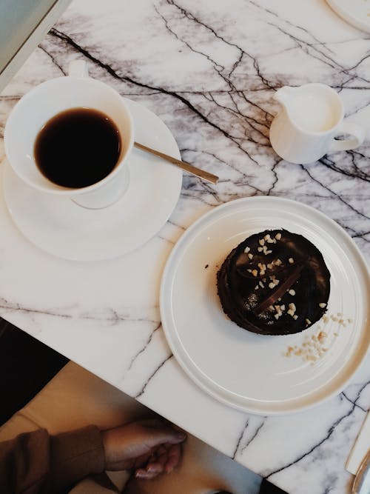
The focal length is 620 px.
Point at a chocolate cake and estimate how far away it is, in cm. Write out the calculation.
Location: (274, 283)
Edge pixels: (217, 286), (329, 281)
Apparent size = sqrt((329 - 217)^2 + (286 - 281)^2) = 112 px
Real size ≈ 8.2 cm
Distance = focal length * real size / apparent size = 620 * 8.2 / 112 = 45.4 cm
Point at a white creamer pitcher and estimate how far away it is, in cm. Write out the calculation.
Location: (311, 124)
Edge pixels: (274, 118), (364, 132)
Apparent size = sqrt((364 - 274)^2 + (132 - 118)^2) = 91 px
Real size ≈ 7.1 cm
Distance = focal length * real size / apparent size = 620 * 7.1 / 91 = 48.4 cm
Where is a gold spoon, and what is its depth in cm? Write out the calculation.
Location: (180, 164)
Edge pixels: (134, 143), (217, 181)
Apparent size = sqrt((217 - 134)^2 + (181 - 143)^2) = 91 px
Real size ≈ 7.3 cm
Distance = focal length * real size / apparent size = 620 * 7.3 / 91 = 49.7 cm
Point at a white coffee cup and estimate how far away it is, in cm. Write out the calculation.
Location: (51, 107)
Edge pixels: (41, 84), (109, 205)
Apparent size = sqrt((109 - 41)^2 + (205 - 84)^2) = 139 px
Real size ≈ 10.1 cm
Distance = focal length * real size / apparent size = 620 * 10.1 / 139 = 45.1 cm
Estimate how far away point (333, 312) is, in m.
0.484
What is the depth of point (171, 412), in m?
0.473
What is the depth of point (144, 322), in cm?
48.8
